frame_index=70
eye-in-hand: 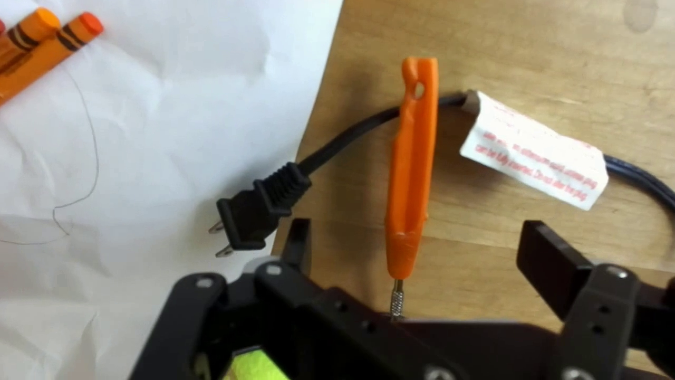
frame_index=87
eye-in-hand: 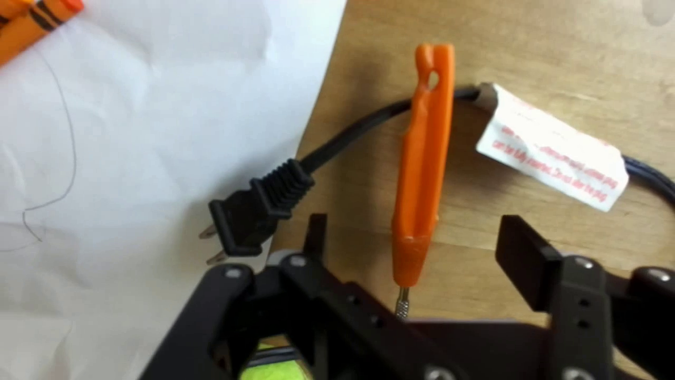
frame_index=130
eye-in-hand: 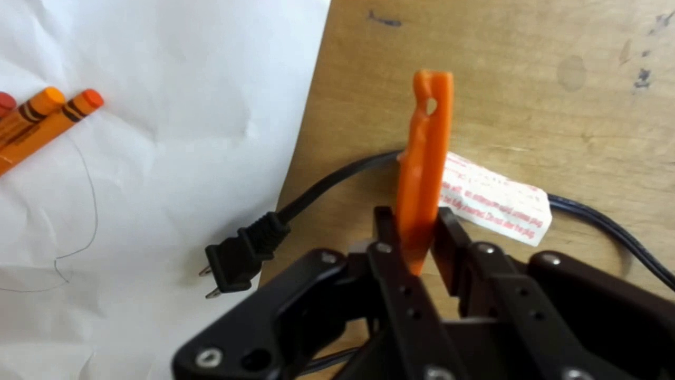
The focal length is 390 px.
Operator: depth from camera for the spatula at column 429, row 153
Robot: 5.6 in
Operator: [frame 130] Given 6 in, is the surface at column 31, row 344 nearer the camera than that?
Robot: No
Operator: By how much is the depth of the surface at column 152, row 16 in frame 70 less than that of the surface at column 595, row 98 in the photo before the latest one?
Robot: 0.9 in
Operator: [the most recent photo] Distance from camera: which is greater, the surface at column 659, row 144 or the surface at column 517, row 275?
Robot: The surface at column 659, row 144
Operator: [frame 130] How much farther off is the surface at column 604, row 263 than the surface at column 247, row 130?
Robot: 2.5 in
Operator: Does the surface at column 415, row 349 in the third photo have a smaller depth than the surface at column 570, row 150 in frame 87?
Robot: Yes
